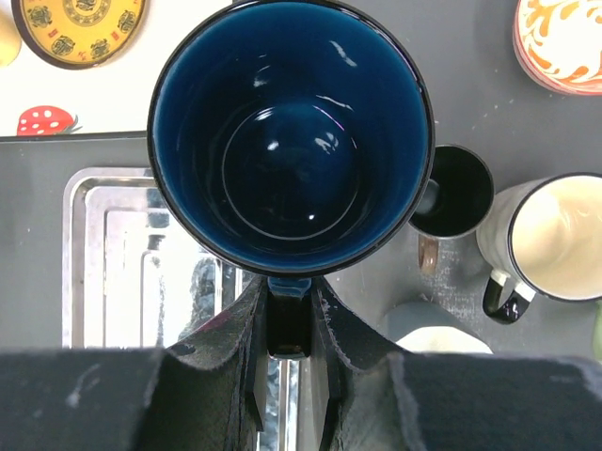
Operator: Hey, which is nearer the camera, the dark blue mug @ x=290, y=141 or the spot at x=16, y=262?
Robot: the dark blue mug @ x=290, y=141
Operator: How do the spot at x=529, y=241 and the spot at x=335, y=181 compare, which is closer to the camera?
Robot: the spot at x=335, y=181
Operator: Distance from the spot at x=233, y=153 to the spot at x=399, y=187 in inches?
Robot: 2.7 inches
